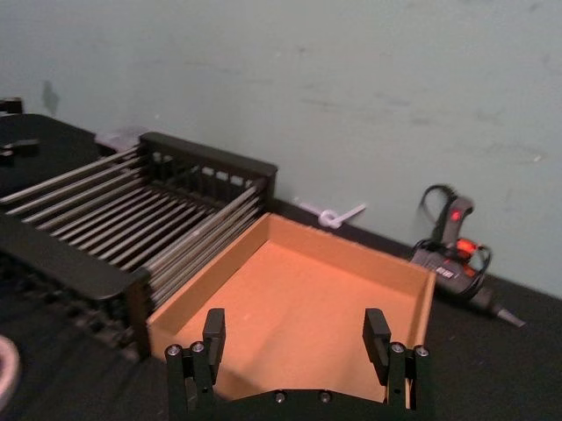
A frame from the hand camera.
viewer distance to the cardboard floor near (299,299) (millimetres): 362
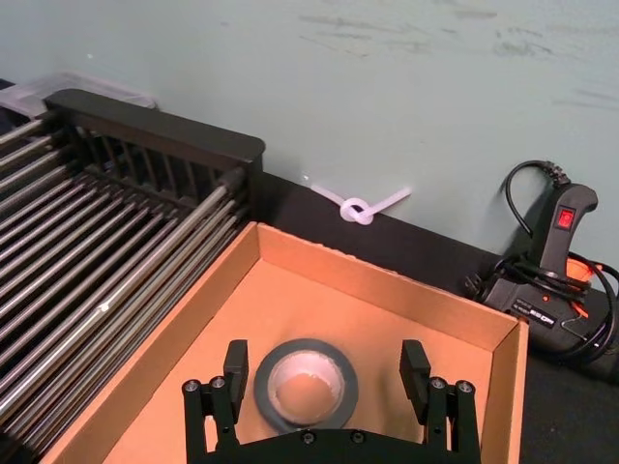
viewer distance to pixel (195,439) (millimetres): 135
